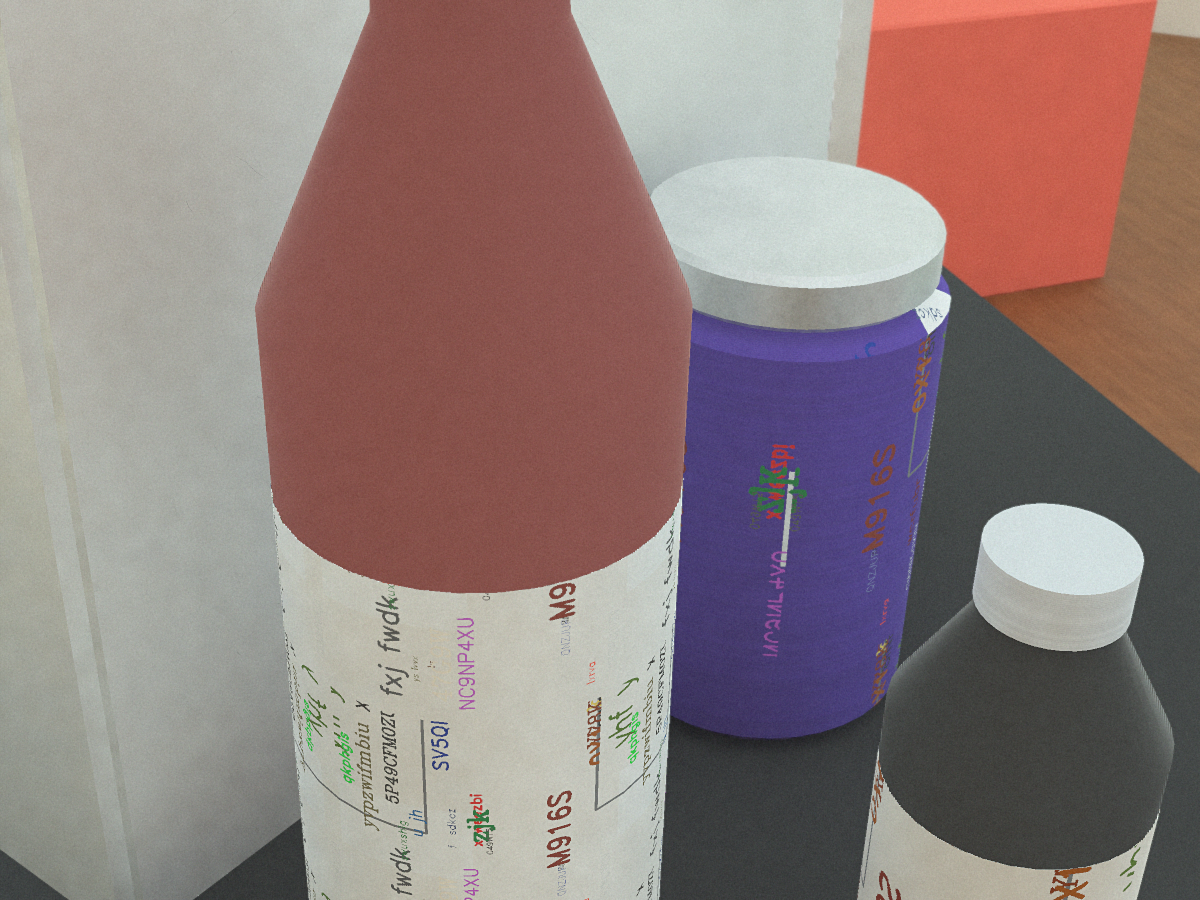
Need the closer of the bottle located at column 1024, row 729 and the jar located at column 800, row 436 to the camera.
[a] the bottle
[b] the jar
[a]

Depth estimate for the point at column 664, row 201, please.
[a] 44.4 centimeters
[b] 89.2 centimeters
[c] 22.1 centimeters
[a]

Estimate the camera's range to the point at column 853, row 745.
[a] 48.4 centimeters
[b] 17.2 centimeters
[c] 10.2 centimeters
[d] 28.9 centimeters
[a]

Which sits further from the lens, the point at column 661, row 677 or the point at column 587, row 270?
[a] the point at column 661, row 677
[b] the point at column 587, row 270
[a]

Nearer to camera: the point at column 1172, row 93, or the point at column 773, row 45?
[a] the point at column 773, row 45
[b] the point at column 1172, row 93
[a]

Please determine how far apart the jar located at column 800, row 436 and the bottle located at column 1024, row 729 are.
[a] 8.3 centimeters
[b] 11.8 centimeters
[b]

